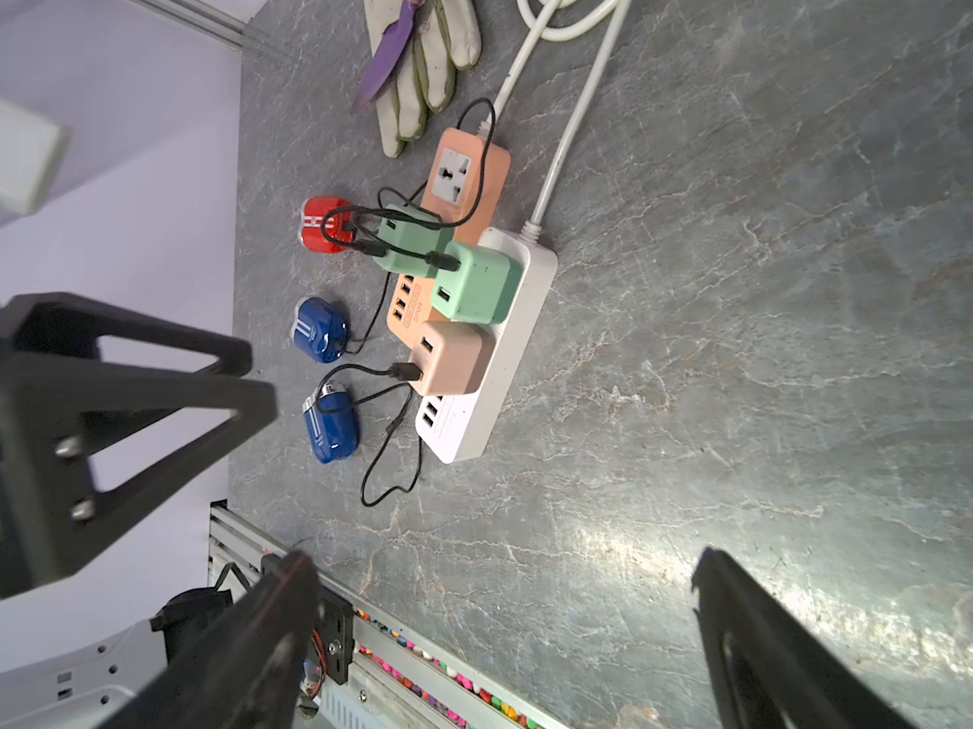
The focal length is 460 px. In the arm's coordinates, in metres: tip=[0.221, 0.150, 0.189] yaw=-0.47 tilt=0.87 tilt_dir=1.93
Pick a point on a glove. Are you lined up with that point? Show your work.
Glove: at (445, 41)
Spot straight below the gripper: (740, 451)
Error right in the picture ≈ -0.218 m
Error up in the picture ≈ 0.294 m
Picture right, in the arm's axes = (cos(yaw), sin(yaw)) = (cos(-0.47), sin(-0.47)) = (0.892, -0.453)
Picture up, in the arm's axes = (-sin(yaw), cos(yaw)) = (0.453, 0.892)
Move = error right × picture right + error up × picture up = -0.218 × (0.892, -0.453) + 0.294 × (0.453, 0.892) = (-0.061, 0.361) m
New position = tip + move = (0.221, 0.150) + (-0.061, 0.361) = (0.160, 0.511) m
Length of the move = √((-0.061)² + 0.361²) = 0.366 m
Lined up (within 0.02 m)? 0.366 ≥ 0.02, so no
